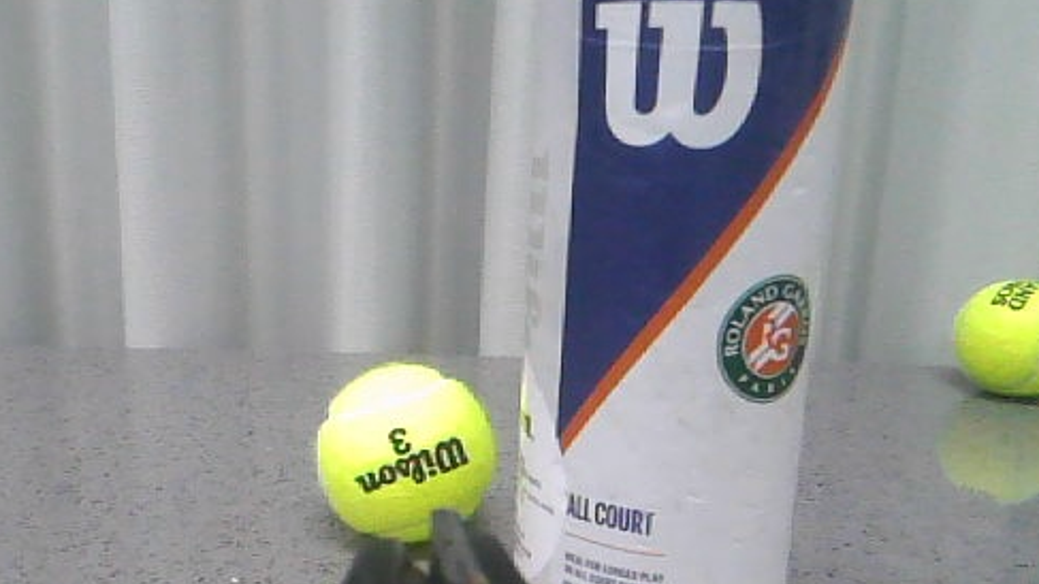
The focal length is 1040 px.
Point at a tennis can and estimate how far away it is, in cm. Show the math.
Pixel: (679, 310)
Edge pixels: (527, 313), (811, 329)
Apparent size = sqrt((811 - 527)^2 + (329 - 313)^2) = 284 px
Physical size ≈ 6.8 cm
Distance = focal length * physical size / apparent size = 1040 * 6.8 / 284 = 24.9 cm
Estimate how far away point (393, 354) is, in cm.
68.4
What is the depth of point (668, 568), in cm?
25.7
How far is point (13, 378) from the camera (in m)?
0.61
